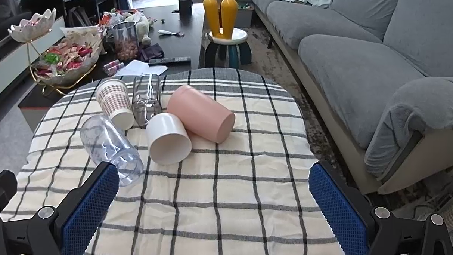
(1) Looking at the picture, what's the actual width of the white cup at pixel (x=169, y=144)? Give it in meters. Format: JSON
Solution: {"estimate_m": 0.060}
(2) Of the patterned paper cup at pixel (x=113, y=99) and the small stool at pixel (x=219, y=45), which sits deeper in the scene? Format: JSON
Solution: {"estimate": "small stool"}
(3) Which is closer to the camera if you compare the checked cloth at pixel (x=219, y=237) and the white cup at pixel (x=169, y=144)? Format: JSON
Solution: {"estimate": "checked cloth"}
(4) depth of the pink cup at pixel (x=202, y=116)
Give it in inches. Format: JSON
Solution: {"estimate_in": 14.8}
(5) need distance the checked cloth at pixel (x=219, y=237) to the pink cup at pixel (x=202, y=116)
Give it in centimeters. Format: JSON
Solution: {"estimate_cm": 19.3}
